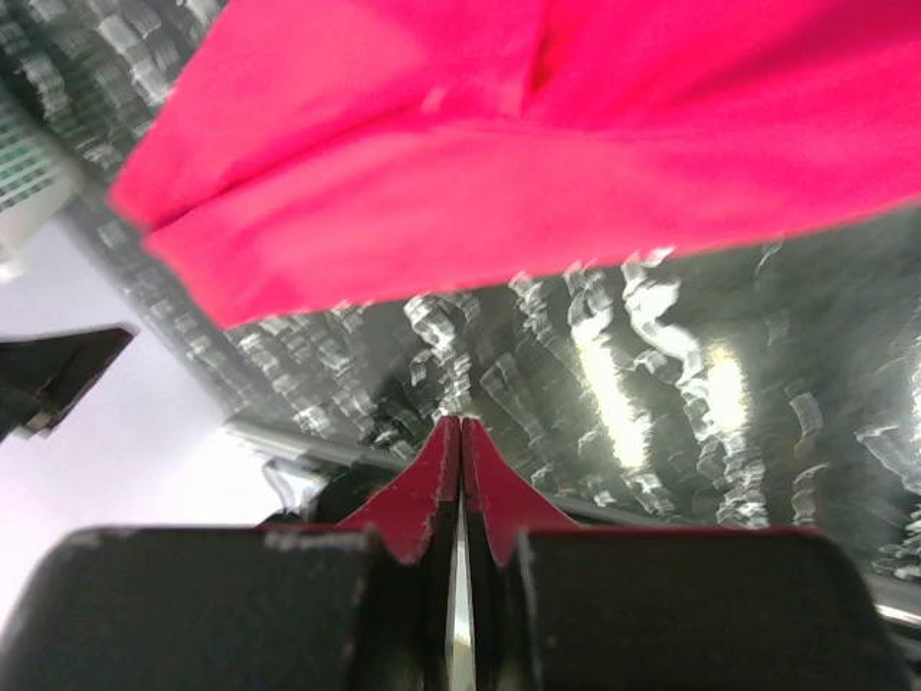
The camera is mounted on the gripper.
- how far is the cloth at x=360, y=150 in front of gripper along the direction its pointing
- 7.3 inches
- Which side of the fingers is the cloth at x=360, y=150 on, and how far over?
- left by 2.1 inches
